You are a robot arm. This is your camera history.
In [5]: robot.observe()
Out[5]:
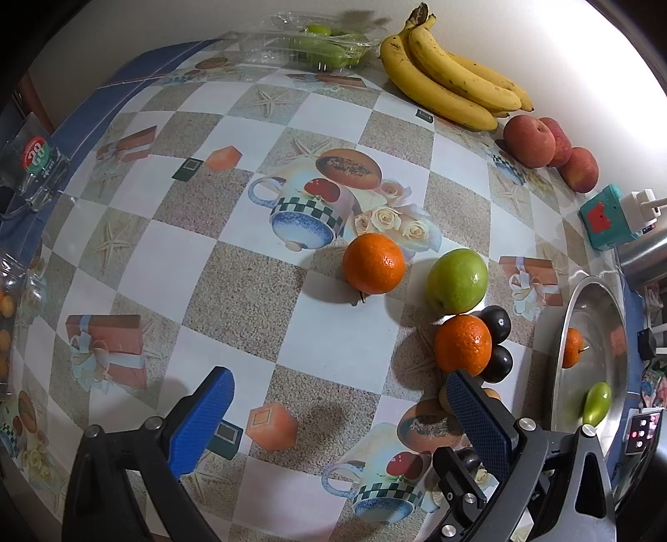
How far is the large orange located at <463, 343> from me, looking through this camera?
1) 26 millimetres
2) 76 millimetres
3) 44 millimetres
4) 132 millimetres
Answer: 4) 132 millimetres
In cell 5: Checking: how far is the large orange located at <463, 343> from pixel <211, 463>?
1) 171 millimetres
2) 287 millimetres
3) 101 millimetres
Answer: 1) 171 millimetres
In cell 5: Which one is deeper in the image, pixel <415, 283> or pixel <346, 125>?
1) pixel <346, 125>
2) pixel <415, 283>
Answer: 1) pixel <346, 125>
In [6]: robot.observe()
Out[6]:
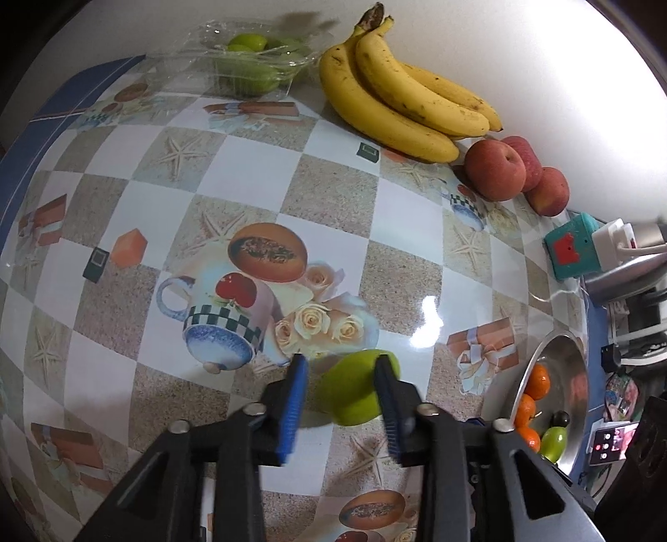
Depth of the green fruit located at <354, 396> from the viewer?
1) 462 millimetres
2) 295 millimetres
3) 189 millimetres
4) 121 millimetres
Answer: 4) 121 millimetres
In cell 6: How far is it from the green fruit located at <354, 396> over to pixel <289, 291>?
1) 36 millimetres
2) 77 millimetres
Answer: 2) 77 millimetres
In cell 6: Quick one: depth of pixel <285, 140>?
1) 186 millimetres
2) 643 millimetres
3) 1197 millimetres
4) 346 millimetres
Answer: 1) 186 millimetres
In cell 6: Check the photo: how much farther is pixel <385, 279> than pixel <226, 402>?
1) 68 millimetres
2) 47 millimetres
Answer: 2) 47 millimetres
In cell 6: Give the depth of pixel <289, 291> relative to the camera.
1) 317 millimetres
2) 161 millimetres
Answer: 2) 161 millimetres
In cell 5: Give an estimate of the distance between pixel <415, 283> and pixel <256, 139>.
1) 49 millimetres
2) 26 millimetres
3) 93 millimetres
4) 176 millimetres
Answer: 4) 176 millimetres
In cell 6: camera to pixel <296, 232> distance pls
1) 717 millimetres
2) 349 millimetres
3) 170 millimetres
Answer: 3) 170 millimetres
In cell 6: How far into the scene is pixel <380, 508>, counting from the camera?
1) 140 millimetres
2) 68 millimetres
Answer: 1) 140 millimetres
